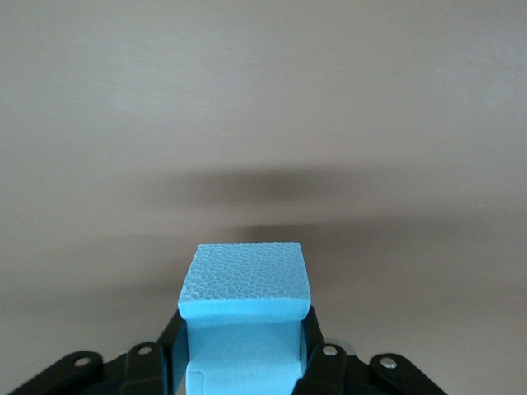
Give me the fingertip distance to the sky-blue block at pixel <244, 304>. Round it.
3cm
